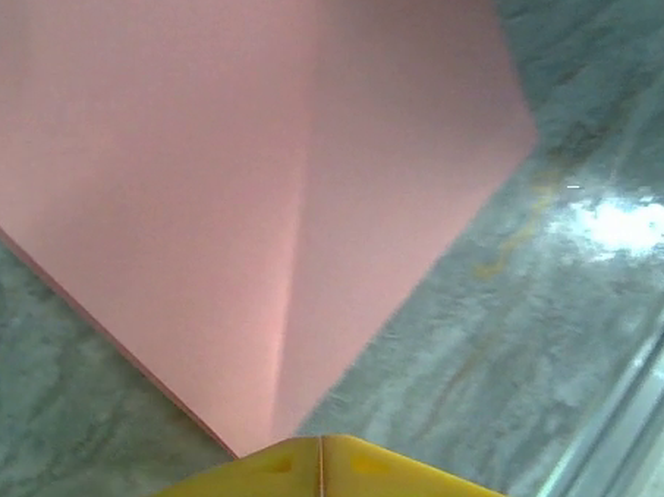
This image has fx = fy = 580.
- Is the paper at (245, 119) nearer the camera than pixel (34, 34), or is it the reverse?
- Pixel (34, 34) is closer.
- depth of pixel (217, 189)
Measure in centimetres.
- The depth is 8.9 cm.
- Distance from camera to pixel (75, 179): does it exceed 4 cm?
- Yes.
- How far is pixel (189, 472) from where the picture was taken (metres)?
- Somewhere near 0.096 m.
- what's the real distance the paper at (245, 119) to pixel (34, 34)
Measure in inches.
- roughly 1.2 in
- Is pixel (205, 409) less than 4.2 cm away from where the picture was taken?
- No.
